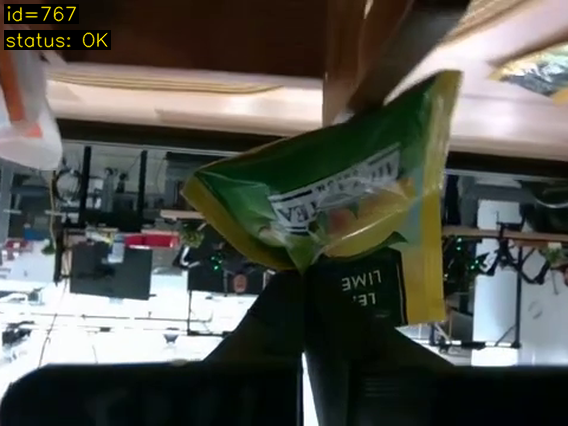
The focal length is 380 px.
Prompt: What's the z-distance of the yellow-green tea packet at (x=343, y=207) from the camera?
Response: It's about 0.3 feet away.

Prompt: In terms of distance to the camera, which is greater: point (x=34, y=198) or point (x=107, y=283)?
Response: I think point (x=34, y=198).

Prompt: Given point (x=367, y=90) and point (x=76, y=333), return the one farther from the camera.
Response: I'd go with point (x=76, y=333).

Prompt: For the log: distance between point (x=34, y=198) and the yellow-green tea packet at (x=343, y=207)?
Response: Looks like 14.4 feet.

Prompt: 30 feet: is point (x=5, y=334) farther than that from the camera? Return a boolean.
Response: false

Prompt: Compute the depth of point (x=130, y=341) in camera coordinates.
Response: It's 12.2 feet away.

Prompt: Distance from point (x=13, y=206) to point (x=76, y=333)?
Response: 4.7 feet

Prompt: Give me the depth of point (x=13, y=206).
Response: Point (x=13, y=206) sits about 12.3 feet away.

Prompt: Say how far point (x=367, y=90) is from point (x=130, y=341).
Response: Close to 13.6 feet.

